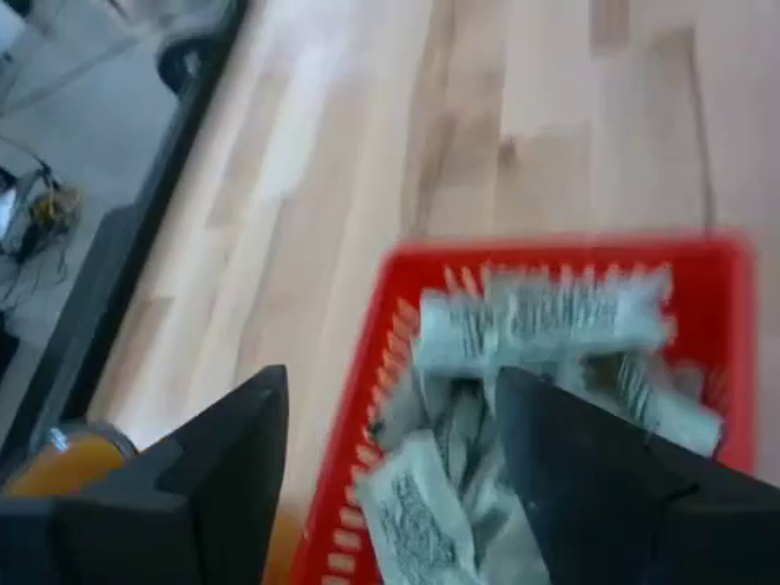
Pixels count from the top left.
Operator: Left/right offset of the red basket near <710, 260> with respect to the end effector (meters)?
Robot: right: 0.088
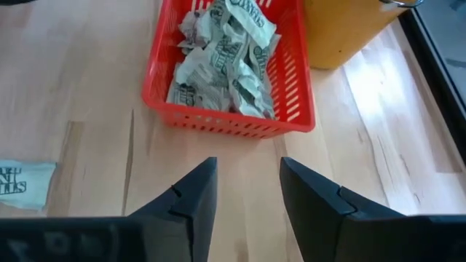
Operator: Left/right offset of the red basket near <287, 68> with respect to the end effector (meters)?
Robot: right: 0.037
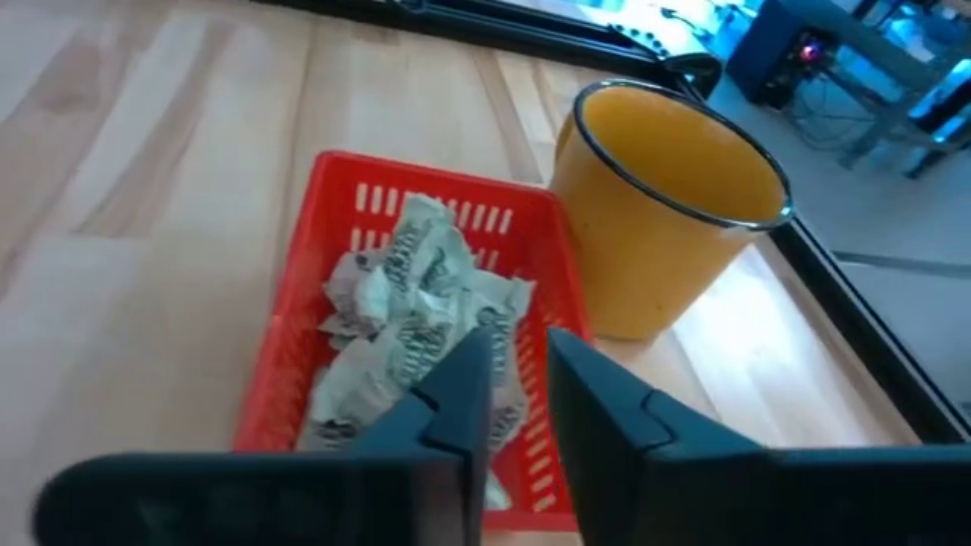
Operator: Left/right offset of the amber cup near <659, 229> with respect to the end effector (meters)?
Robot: right: 0.063
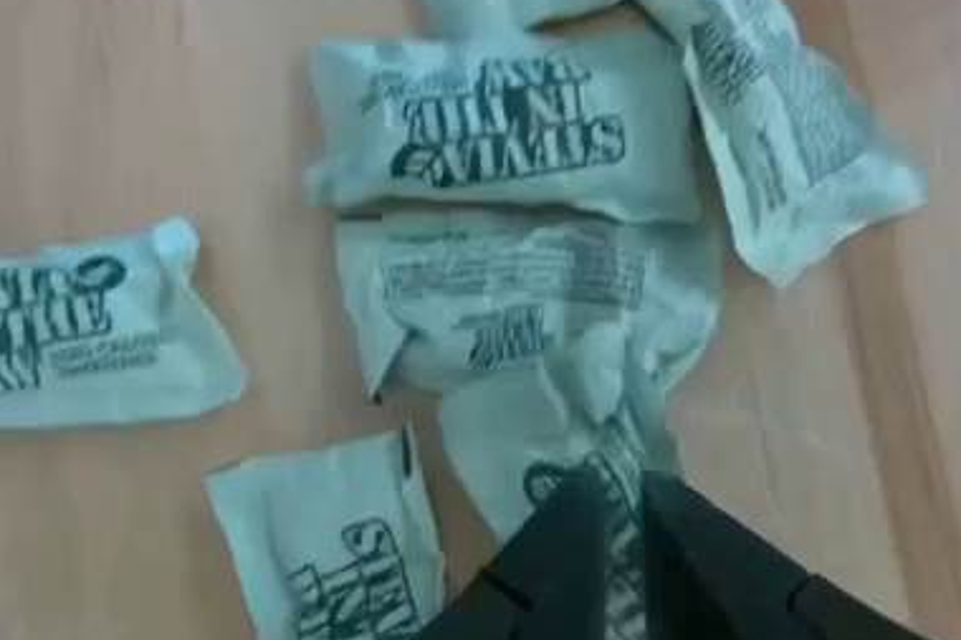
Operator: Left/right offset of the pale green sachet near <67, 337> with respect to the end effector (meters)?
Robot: left: 0.078
